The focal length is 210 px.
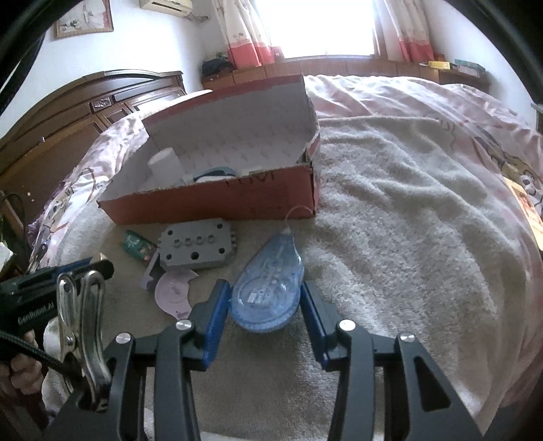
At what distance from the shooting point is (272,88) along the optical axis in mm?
220

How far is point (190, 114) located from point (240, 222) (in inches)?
8.26

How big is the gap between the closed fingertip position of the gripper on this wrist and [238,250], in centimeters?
5.0

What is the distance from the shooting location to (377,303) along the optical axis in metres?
0.114

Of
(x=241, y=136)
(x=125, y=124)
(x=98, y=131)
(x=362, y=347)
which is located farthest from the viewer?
(x=98, y=131)

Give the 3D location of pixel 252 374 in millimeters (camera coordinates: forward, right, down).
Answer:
(107, -6, 88)

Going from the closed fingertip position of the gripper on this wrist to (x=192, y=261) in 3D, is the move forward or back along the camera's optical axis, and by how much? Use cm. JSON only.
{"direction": "forward", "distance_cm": 2.8}

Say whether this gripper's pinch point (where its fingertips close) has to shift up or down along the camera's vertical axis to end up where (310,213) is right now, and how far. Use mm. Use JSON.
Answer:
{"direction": "up", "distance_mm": 52}

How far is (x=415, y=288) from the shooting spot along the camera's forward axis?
0.112m

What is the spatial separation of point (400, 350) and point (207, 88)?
8.979 feet

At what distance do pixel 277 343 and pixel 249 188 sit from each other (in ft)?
0.368

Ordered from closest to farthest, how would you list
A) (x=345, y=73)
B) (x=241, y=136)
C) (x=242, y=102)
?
(x=242, y=102) < (x=241, y=136) < (x=345, y=73)

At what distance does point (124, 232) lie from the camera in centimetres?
23.3

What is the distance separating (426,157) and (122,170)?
432 millimetres

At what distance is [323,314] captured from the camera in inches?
3.28

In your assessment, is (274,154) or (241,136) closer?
(274,154)

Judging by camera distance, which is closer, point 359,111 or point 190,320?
point 190,320

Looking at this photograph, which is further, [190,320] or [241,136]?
[241,136]

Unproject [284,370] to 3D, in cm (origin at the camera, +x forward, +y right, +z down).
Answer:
(10.5, 1.3, 8.3)

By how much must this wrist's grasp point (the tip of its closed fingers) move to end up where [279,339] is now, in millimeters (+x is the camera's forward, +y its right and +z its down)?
(-11, 9, 31)

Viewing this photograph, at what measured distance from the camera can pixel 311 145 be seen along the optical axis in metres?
0.149

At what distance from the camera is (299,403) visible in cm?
8.9

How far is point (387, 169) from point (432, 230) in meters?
0.090

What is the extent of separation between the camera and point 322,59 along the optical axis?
5.218 feet

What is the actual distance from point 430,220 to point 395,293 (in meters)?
0.072

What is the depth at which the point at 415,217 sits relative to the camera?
14.1 cm

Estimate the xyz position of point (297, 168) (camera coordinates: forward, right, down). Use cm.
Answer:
(13.7, 2.4, -4.4)
